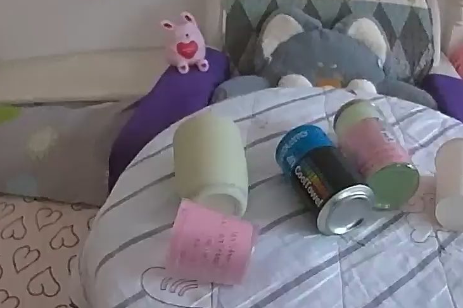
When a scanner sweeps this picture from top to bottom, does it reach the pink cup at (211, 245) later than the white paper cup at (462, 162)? yes
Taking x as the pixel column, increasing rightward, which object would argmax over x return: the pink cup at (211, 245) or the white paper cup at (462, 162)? the white paper cup
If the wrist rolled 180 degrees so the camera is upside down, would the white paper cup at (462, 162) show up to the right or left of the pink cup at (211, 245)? left
